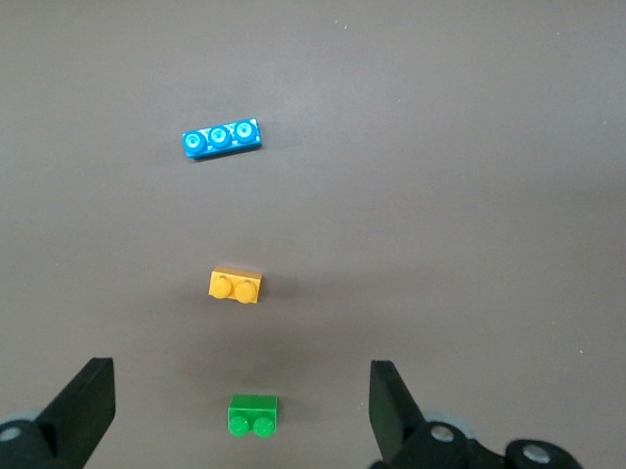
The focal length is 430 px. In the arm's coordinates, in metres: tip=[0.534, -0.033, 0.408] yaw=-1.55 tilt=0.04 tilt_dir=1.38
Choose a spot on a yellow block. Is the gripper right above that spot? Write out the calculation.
Yellow block: pixel (231, 284)
Where the gripper would land: (277, 227)
Gap right in the picture ≈ -0.057 m
Gap up in the picture ≈ -0.065 m
Picture right, in the arm's axes = (cos(yaw), sin(yaw)) = (cos(-1.55), sin(-1.55)) = (0.021, -1.000)
Picture up, in the arm's axes = (-sin(yaw), cos(yaw)) = (1.000, 0.021)
Move = gap right × picture right + gap up × picture up = -0.057 × (0.021, -1.000) + (-0.065) × (1.000, 0.021) = (-0.066, 0.056) m
New position = tip + move = (0.534, -0.033) + (-0.066, 0.056) = (0.468, 0.023) m
Distance to move = √((-0.066)² + 0.056²) = 0.087 m
Lined up (within 0.02 m)? 0.087 ≥ 0.02, so no
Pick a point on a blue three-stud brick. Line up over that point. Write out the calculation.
Blue three-stud brick: pixel (235, 136)
Where the gripper would land: (277, 227)
Gap right in the picture ≈ -0.049 m
Gap up in the picture ≈ 0.119 m
Picture right, in the arm's axes = (cos(yaw), sin(yaw)) = (cos(-1.55), sin(-1.55)) = (0.021, -1.000)
Picture up, in the arm's axes = (-sin(yaw), cos(yaw)) = (1.000, 0.021)
Move = gap right × picture right + gap up × picture up = -0.049 × (0.021, -1.000) + 0.119 × (1.000, 0.021) = (0.118, 0.051) m
New position = tip + move = (0.534, -0.033) + (0.118, 0.051) = (0.652, 0.018) m
Distance to move = √(0.118² + 0.051²) = 0.129 m
Lined up to begin with (within 0.02 m)? 0.129 ≥ 0.02, so no
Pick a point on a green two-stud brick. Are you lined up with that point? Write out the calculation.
Green two-stud brick: pixel (252, 412)
Where the gripper would land: (277, 227)
Gap right in the picture ≈ -0.036 m
Gap up in the picture ≈ -0.233 m
Picture right, in the arm's axes = (cos(yaw), sin(yaw)) = (cos(-1.55), sin(-1.55)) = (0.021, -1.000)
Picture up, in the arm's axes = (-sin(yaw), cos(yaw)) = (1.000, 0.021)
Move = gap right × picture right + gap up × picture up = -0.036 × (0.021, -1.000) + (-0.233) × (1.000, 0.021) = (-0.234, 0.031) m
New position = tip + move = (0.534, -0.033) + (-0.234, 0.031) = (0.300, -0.002) m
Distance to move = √((-0.234)² + 0.031²) = 0.236 m
Lined up (within 0.02 m)? 0.236 ≥ 0.02, so no
